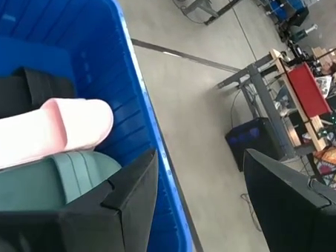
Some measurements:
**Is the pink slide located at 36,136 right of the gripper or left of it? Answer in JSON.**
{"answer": "left"}

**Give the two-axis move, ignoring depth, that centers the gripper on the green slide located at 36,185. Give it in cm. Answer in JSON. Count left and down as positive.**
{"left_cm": 22.5, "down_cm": 16.2}

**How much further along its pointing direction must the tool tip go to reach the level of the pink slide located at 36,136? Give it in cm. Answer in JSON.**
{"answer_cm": 24.5}

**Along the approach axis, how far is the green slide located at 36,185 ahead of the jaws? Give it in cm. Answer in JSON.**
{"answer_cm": 19.6}

